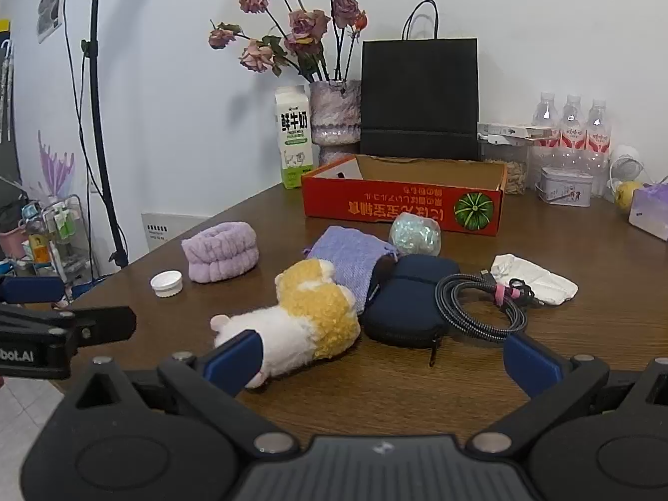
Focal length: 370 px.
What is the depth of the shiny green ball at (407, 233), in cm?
43.5
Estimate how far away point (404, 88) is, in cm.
72.3
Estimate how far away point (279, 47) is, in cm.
73.9
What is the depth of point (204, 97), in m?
0.982
